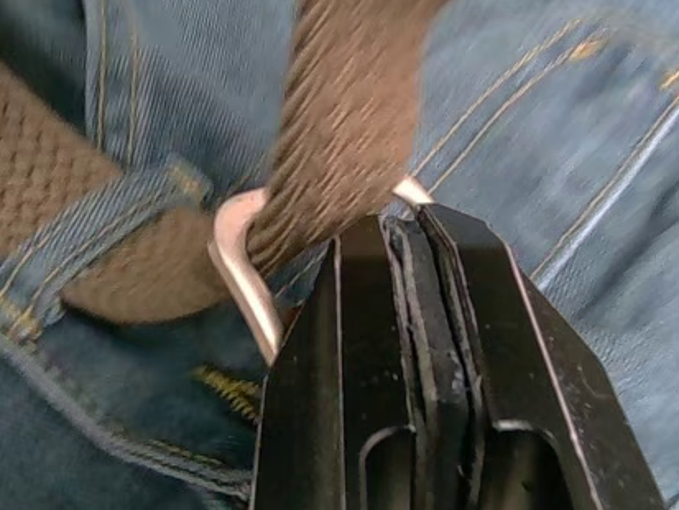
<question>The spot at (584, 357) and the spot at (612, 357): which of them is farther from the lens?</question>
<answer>The spot at (612, 357).</answer>
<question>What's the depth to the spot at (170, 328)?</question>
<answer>146 millimeters.</answer>
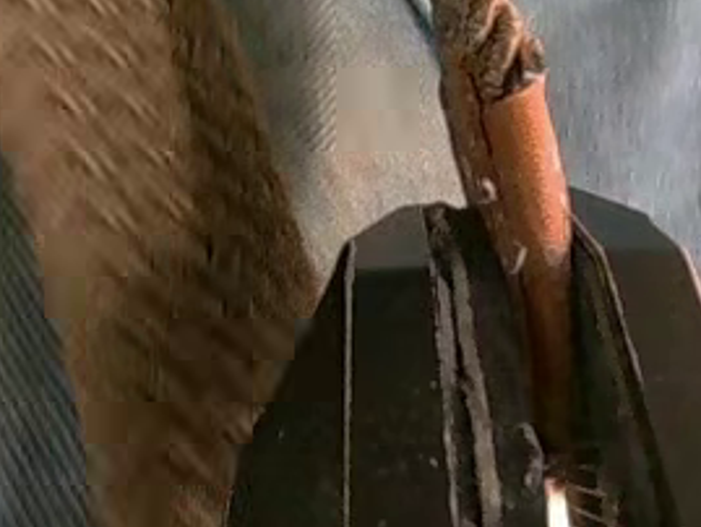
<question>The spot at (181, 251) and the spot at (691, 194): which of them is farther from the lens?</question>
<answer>The spot at (691, 194).</answer>
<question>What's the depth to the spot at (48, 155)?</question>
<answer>98 millimeters.</answer>
